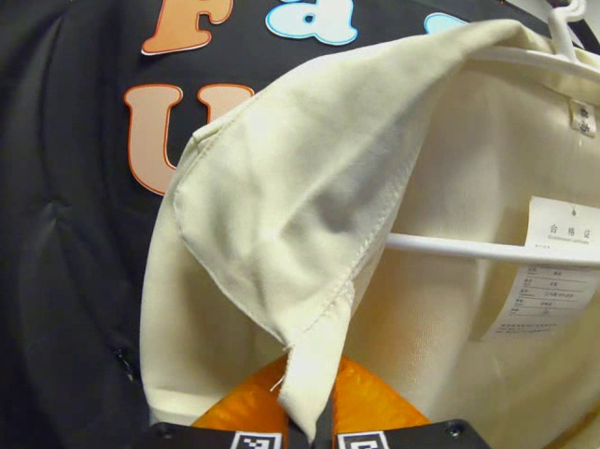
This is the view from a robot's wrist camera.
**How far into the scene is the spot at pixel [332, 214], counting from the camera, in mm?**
96 mm.

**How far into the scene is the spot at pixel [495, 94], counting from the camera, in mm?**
97 mm.

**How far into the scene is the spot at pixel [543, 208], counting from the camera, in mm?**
103 mm.

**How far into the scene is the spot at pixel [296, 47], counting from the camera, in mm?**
631 mm.

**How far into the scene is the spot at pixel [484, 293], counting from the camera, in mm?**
119 mm.

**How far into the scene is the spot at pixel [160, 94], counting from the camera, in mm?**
627 mm.

